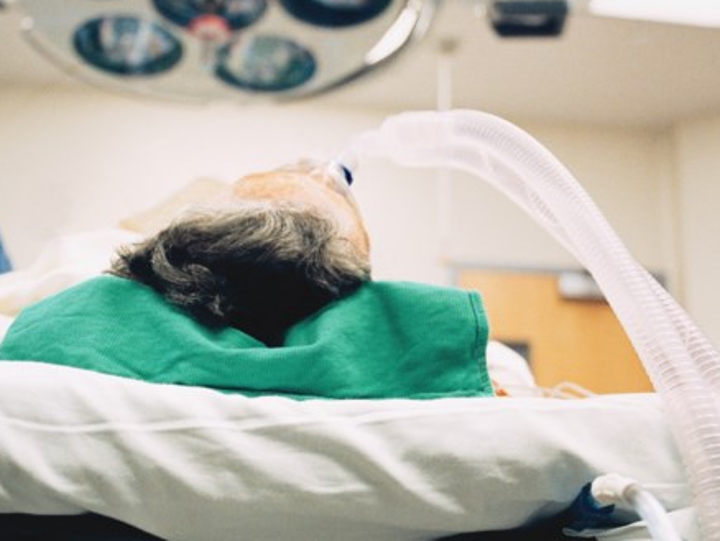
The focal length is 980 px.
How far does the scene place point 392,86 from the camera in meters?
3.39

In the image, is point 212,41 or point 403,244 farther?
point 403,244

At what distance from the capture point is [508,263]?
3514mm

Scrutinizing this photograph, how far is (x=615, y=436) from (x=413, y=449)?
13 cm

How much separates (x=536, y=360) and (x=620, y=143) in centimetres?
88

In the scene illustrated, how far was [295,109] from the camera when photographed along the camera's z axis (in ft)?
11.5

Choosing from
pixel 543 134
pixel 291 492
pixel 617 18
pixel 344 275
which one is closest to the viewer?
pixel 291 492

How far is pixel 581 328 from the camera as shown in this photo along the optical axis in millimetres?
3545

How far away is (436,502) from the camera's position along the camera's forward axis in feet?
1.86

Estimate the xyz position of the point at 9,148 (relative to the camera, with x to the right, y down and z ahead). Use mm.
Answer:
(-1181, -406, 3333)

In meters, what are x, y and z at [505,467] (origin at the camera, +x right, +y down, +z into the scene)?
(0.09, 0.12, 0.57)

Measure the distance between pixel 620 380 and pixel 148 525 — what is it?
306cm

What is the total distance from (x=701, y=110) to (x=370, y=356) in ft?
10.4

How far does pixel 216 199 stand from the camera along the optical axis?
3.26 ft

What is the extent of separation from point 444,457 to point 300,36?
2.56 ft

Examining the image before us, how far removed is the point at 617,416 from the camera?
0.60 meters

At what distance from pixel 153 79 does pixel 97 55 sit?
3.1 inches

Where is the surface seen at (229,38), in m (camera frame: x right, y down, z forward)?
(-0.16, -0.28, 1.23)

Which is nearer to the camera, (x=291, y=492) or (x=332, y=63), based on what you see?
(x=291, y=492)

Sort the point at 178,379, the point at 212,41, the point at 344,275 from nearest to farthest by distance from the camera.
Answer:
the point at 178,379 < the point at 344,275 < the point at 212,41

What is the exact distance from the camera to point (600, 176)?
364 centimetres

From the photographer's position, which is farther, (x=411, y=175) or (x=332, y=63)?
(x=411, y=175)

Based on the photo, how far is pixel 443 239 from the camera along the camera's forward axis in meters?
3.44
